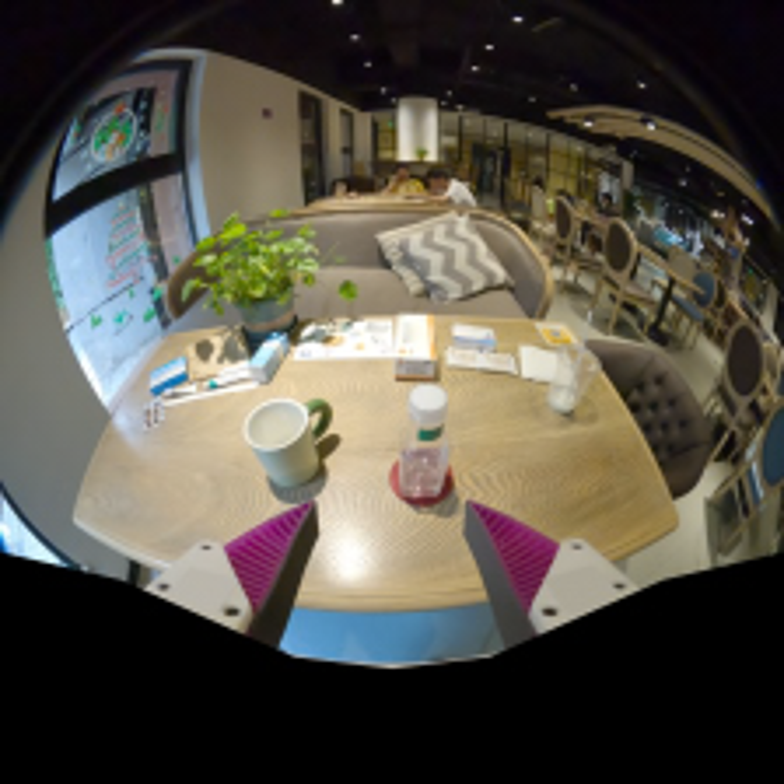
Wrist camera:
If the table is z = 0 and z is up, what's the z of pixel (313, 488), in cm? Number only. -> 0.0
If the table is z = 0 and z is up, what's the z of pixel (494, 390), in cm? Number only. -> 0.0
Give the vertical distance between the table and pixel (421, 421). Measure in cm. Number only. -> 15.1
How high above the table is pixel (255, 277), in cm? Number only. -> 17.3
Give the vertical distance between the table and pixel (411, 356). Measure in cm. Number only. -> 5.1
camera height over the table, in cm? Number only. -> 37.5
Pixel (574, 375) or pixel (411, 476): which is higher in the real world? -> pixel (574, 375)
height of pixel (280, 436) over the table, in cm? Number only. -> 4.7
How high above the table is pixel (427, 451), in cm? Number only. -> 10.7
